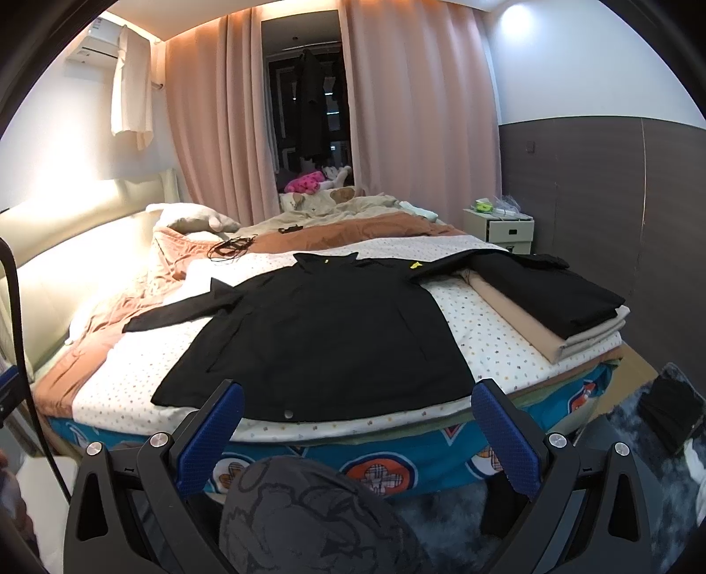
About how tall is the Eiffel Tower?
The Eiffel Tower is about 330 metres tall.
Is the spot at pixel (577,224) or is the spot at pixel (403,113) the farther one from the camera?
spot at pixel (403,113)
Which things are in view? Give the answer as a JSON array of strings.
["bed", "black jacket", "folded fabric", "pink curtains", "window", "nightstand", "air conditioner", "black cable", "dotted white sheet", "gripper arms"]
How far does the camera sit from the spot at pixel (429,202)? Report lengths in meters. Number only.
1.84
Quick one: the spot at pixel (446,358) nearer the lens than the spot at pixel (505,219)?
Yes
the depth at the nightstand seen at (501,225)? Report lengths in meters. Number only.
1.53
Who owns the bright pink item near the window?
Can't tell from the photo.
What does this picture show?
A black jacket is spread out on a bed in a bedroom, with two dark gripper arms with blue pads in the foreground.
